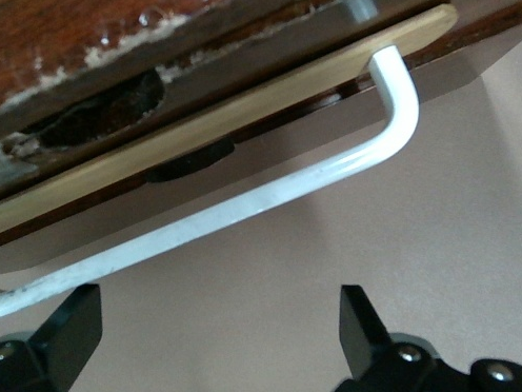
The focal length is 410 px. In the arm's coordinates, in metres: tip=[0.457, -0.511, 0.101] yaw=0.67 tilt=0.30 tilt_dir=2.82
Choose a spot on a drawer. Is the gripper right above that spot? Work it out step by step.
Drawer: pixel (180, 143)
Going straight down, the gripper lands at: (258, 270)
Error right in the image: about -0.003 m
Error up in the image: about 0.059 m
Image right, in the arm's axes = (cos(yaw), sin(yaw)) = (cos(0.67), sin(0.67)) = (0.784, 0.621)
Image up, in the arm's axes = (-sin(yaw), cos(yaw)) = (-0.621, 0.784)
Move = error right * image right + error up * image up = -0.003 * (0.784, 0.621) + 0.059 * (-0.621, 0.784) = (-0.039, 0.044) m
Target = tip + move = (0.457, -0.511) + (-0.039, 0.044) = (0.418, -0.467) m
Distance to move = sqrt((-0.039)^2 + 0.044^2) = 0.059 m
Lined up (within 0.02 m)? 0.059 >= 0.02, so no
